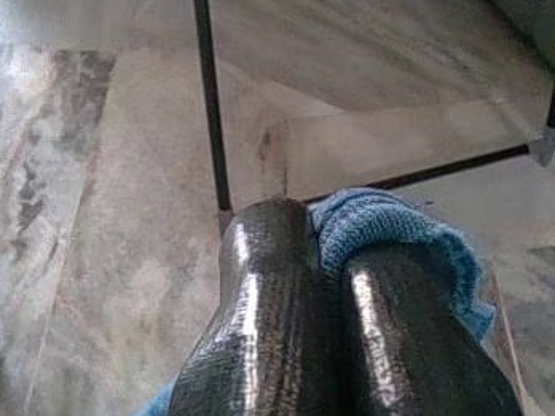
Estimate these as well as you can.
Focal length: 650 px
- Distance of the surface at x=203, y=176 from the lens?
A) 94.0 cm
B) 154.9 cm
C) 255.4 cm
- A
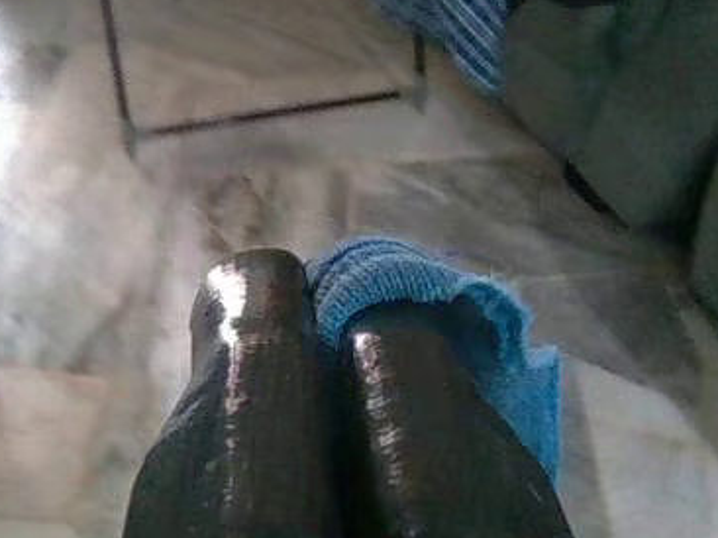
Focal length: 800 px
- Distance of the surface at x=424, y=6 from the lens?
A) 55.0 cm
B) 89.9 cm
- B
